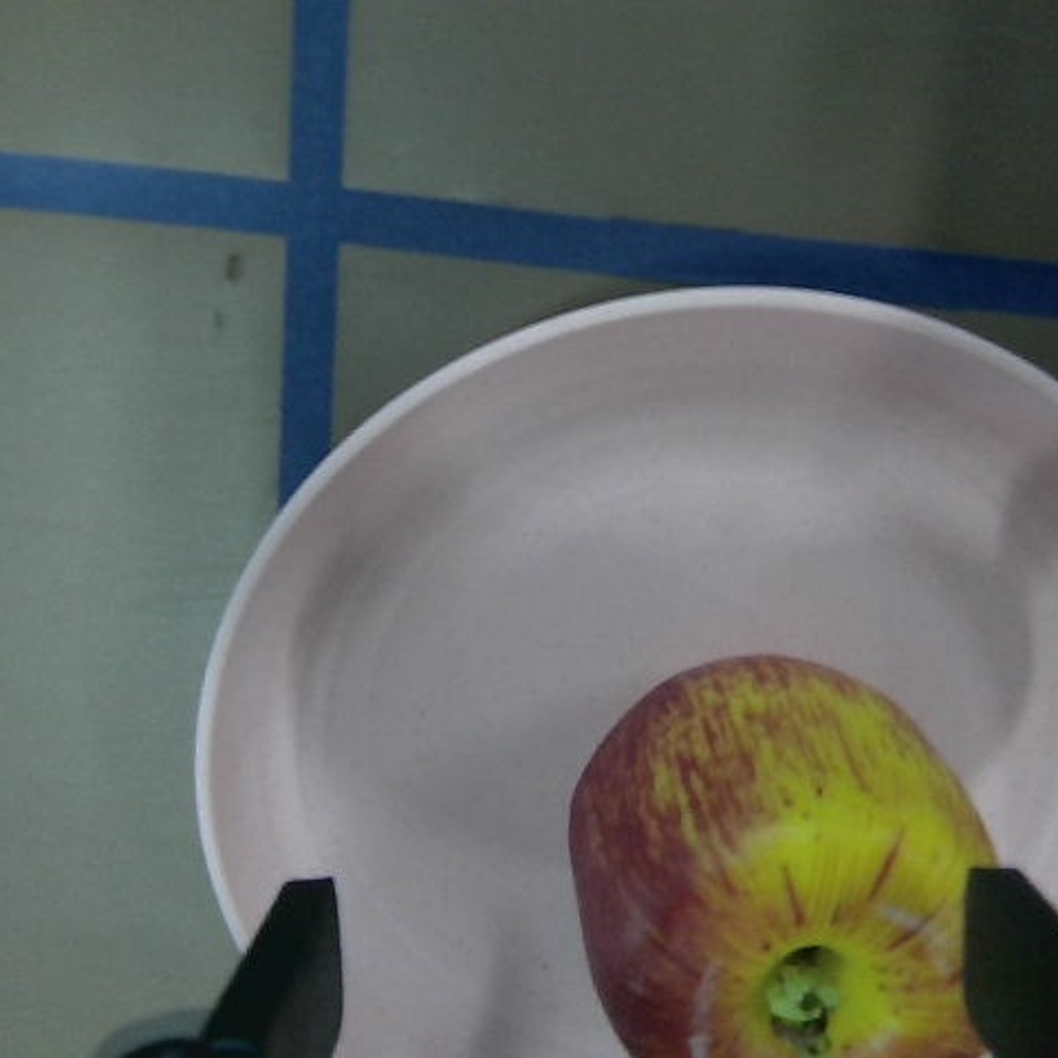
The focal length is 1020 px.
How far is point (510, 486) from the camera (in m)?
0.20
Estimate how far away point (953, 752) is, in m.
0.22
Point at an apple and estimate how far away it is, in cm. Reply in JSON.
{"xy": [792, 858], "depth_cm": 14.7}
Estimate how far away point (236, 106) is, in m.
0.18
